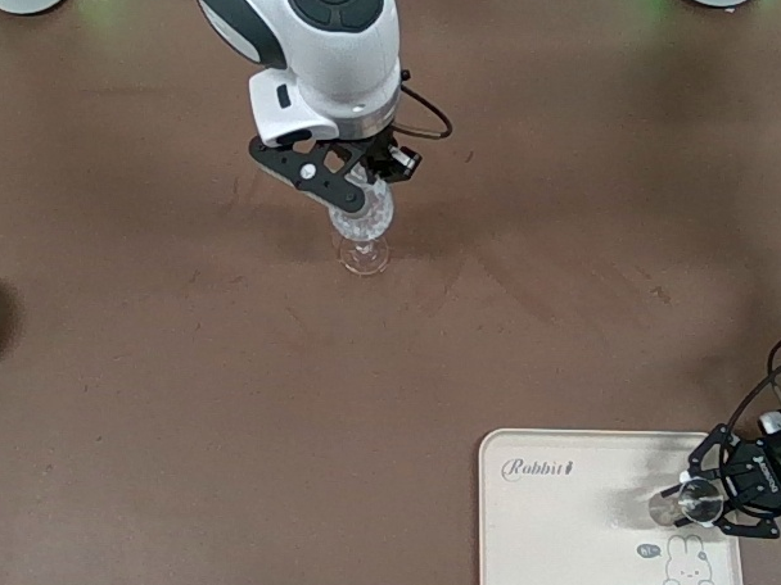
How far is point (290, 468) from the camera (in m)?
1.050
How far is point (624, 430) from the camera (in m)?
1.051
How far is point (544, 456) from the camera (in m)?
1.041
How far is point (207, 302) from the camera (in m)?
1.132
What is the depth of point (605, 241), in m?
1.143
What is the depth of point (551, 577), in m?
0.994
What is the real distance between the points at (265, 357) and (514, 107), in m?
0.505
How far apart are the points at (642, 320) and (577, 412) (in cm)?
15.3
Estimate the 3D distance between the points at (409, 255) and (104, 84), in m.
0.522
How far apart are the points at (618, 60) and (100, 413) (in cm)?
88.1
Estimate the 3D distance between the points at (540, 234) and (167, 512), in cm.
60.2
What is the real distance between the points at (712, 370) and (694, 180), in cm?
27.0
